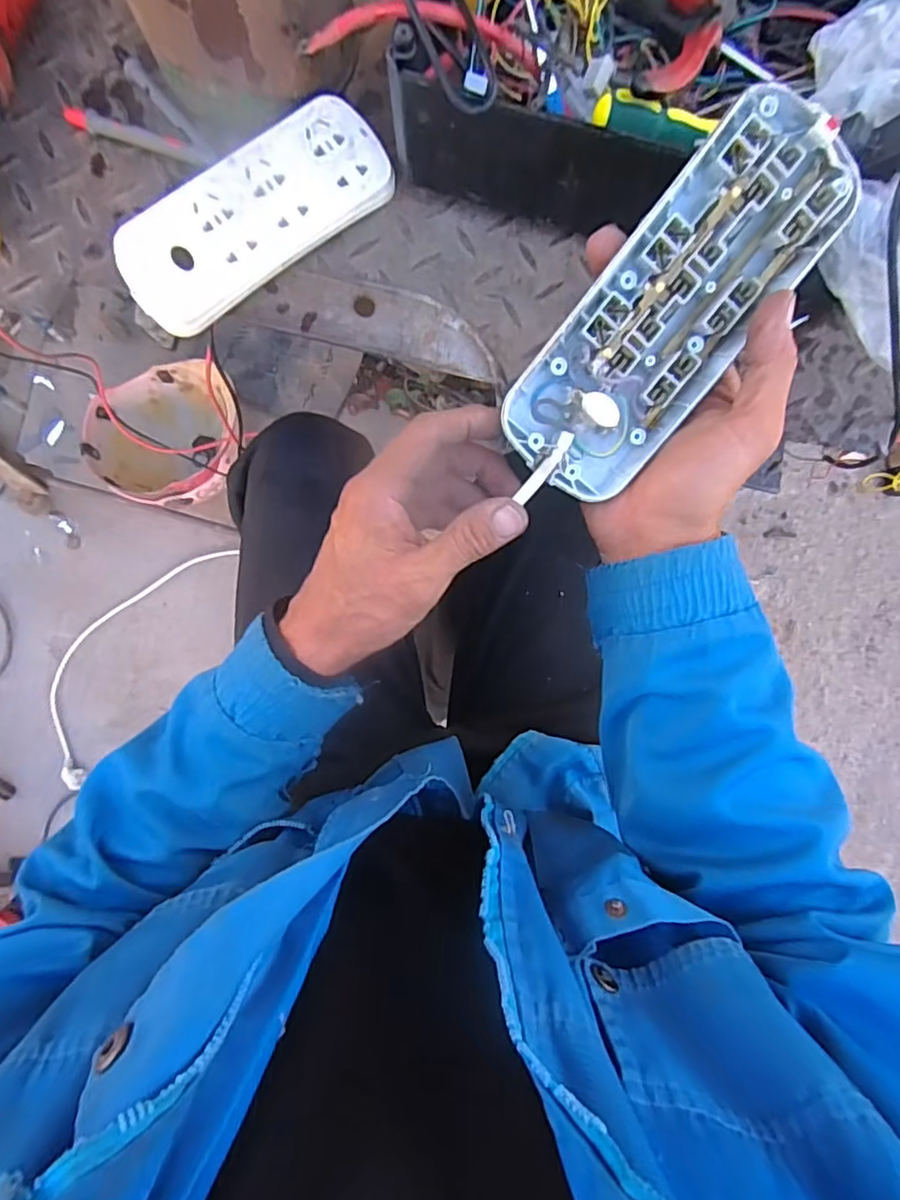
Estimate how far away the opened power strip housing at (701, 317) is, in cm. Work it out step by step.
Opposite edges: (829, 115), (519, 503)
True size ≈ 24.2 cm
Size in the image = √((829 - 519)² + (503 - 115)²) = 497 px
Focal length ≈ 610 px
Depth = focal length × true size / size in the image = 610 × 24.2 / 497 = 29.7 cm
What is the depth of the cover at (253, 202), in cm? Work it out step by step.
Opposite edges: (132, 297), (375, 133)
True size ≈ 19.9 cm
Size in the image = √((375 - 132)² + (297 - 133)²) = 293 px
Depth = focal length × true size / size in the image = 610 × 19.9 / 293 = 41.4 cm
